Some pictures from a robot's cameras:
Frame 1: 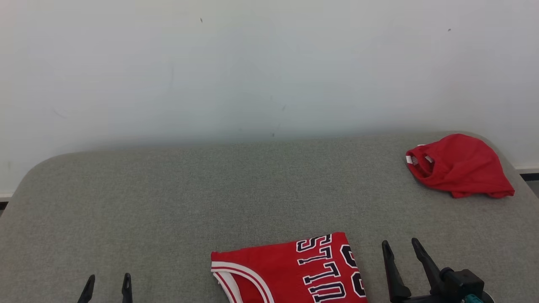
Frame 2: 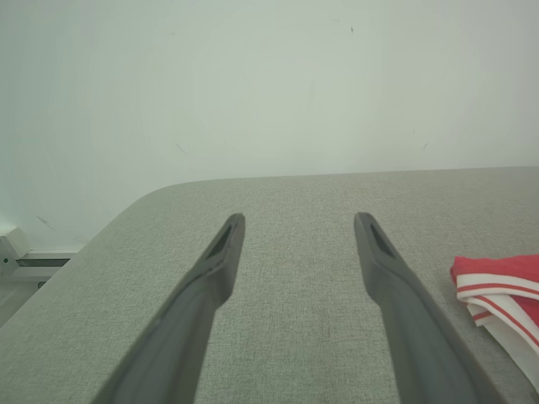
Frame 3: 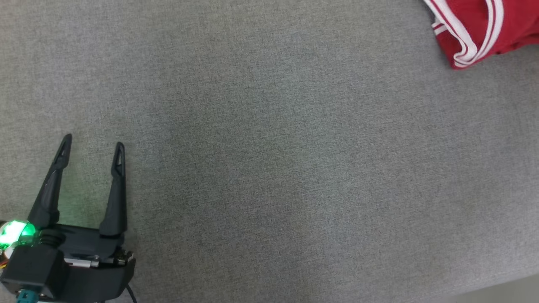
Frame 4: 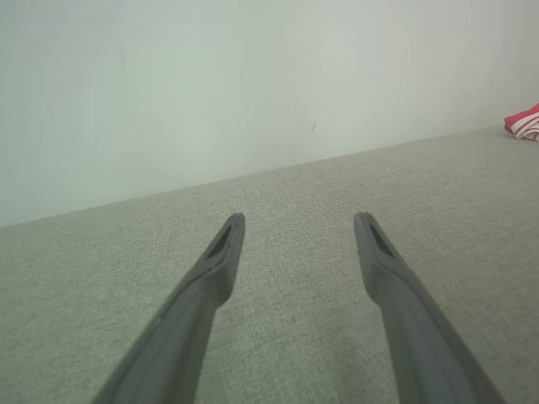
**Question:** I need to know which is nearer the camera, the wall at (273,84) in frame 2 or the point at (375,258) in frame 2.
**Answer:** The point at (375,258) in frame 2.

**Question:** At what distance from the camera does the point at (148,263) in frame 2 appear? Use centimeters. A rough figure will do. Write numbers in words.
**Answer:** Thirty-three centimetres.

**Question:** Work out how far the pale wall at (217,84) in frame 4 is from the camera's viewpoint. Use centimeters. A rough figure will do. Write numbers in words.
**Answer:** Forty-four centimetres.

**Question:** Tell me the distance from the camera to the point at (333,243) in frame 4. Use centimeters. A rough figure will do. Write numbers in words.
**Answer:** Eighteen centimetres.

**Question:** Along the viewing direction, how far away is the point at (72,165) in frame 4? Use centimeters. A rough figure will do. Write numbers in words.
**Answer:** Forty-three centimetres.

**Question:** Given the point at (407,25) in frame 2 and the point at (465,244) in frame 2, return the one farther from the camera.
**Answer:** The point at (407,25) in frame 2.

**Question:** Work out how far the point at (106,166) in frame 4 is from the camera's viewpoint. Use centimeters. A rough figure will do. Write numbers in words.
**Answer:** Forty-five centimetres.

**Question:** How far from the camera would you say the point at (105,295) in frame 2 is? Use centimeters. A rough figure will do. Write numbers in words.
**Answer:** Twenty-nine centimetres.

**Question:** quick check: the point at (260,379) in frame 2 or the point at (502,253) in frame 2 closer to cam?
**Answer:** The point at (260,379) in frame 2.

